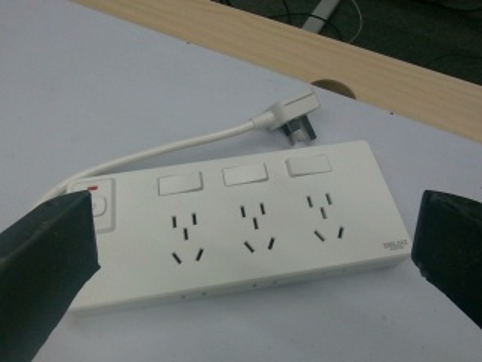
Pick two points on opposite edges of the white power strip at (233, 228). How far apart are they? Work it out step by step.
Physical size ≈ 8.6 cm
Edges: (224, 158), (242, 288)
Size in the image = sqrt((242 - 224)^2 + (288 - 158)^2) = 131 px
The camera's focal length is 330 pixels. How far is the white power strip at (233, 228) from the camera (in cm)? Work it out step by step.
Distance = focal length * physical size / size in the image = 330 * 8.6 / 131 = 21.7 cm
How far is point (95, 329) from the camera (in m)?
0.201
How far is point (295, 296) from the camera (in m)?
0.208
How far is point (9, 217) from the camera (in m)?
0.238
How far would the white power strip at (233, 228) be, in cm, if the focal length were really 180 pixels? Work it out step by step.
Distance = focal length * physical size / size in the image = 180 * 8.6 / 131 = 11.8 cm
